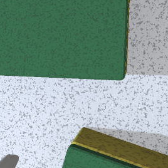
The z-distance from the camera to the spot at [86, 30] is 5 in.
By my estimate, the spot at [99, 135] is 6 in from the camera.
The spot at [56, 107] sits 7 in from the camera.
Relative to the camera, the spot at [138, 108] sits at a depth of 6 in.
The distance from the spot at [144, 130] to the spot at [56, 107] is 3 in.
The spot at [144, 130] has a depth from the camera of 6 in.
Taking depth into account, the spot at [99, 135] and the spot at [86, 30] are 3 in apart.
From the lens, the spot at [130, 53] is about 6 in away.
